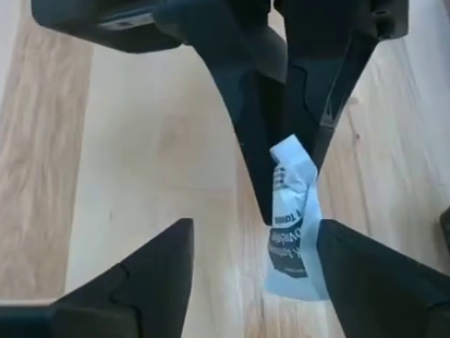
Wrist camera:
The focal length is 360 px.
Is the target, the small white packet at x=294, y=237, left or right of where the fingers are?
Easy: right.
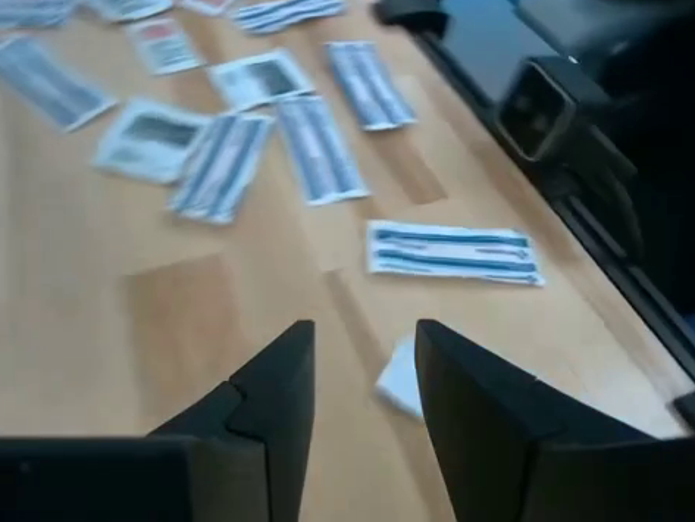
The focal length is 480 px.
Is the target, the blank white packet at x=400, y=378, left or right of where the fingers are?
Easy: right.
